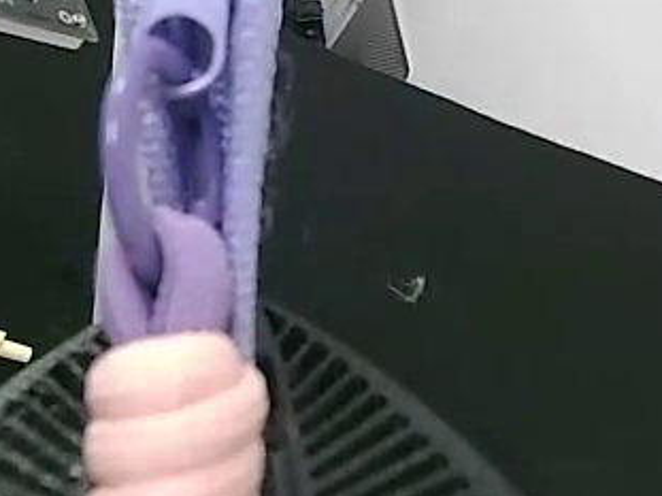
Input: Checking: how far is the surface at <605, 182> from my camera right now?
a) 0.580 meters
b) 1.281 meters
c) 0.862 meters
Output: a)
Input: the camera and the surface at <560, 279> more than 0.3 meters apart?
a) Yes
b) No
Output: a)
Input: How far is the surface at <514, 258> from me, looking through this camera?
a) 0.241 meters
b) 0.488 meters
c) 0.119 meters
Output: b)
